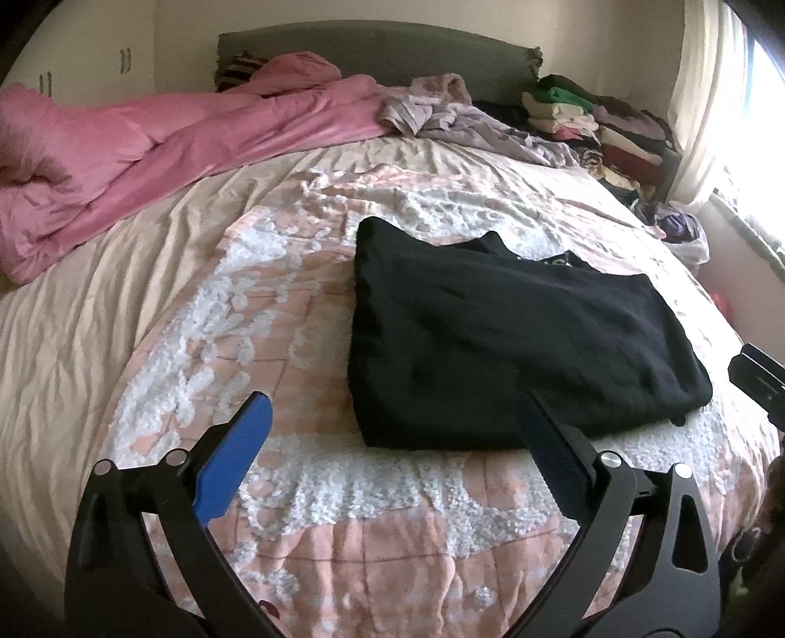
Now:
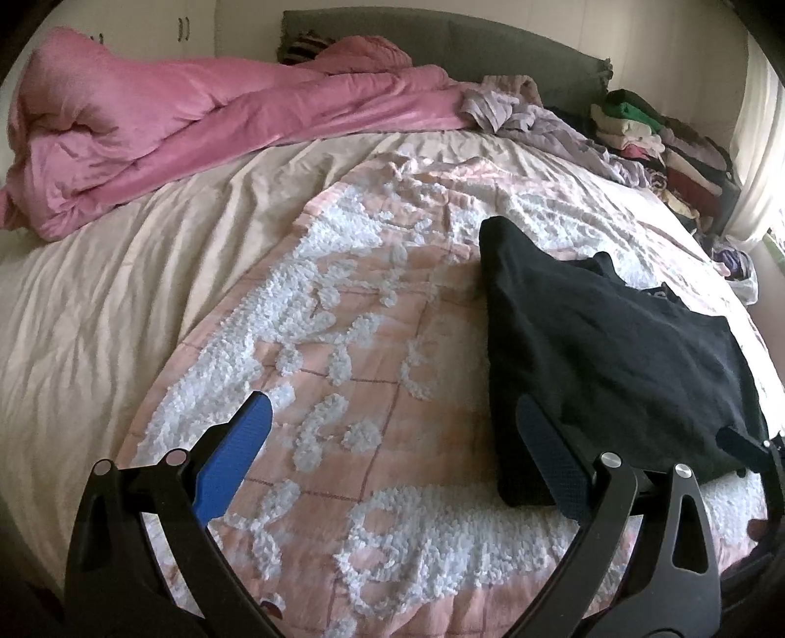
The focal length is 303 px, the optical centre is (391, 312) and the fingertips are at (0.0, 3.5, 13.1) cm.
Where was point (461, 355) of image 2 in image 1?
[338, 334]
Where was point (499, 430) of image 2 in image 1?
[353, 389]
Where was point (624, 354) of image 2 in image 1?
[489, 316]
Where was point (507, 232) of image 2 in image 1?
[375, 230]
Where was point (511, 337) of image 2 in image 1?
[368, 314]
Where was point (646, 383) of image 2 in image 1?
[515, 340]
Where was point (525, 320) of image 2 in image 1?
[386, 299]
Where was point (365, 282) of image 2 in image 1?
[267, 287]
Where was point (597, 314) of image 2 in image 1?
[463, 286]
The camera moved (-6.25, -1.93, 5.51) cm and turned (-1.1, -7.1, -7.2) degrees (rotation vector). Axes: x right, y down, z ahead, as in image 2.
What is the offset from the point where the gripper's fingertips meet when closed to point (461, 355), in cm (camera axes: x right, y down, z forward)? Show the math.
Match in image 1: (338, 334)
Lens distortion: small
Without the rotation = (338, 334) rotated by (1.1, 7.1, 7.2) degrees = (374, 324)
Parallax in x = 374 - 461 = -87 px
Pixels from centre = 374 - 391 = -17 px
Depth = (focal length · move right - pixels from centre · move ahead) / parallax = (303 · (-6.25) - (-17) · 5.51) / (-87) = (-1893.75 - (-93.67)) / (-87) = -1800.08 / (-87) = 20.7 cm
Right of the camera = (x - centre x) · depth / focal length = (461 - 391) · 20.7 / 303 = 4.8 cm
Down from the camera = (y - centre y) · depth / focal length = (355 - 312) · 20.7 / 303 = 2.9 cm
Offset = (right, down, depth) - fingertips = (4.8, 2.9, 20.7) - (0.0, 3.5, 13.1) = (4.8, -0.6, 7.6) cm
Is that point where the fingertips would close? no
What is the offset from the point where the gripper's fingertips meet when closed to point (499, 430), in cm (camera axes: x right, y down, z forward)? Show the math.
Match in image 1: (353, 389)
Lens distortion: too large to triangulate
Depth ≈ 14.3 cm
Right of the camera ≈ 5.6 cm
Down from the camera ≈ 6.1 cm
Offset = (right, down, depth) - fingertips = (5.6, 6.1, 14.3) - (0.0, 3.5, 13.1) = (5.6, 2.6, 1.2) cm
Is that point where the fingertips would close? no
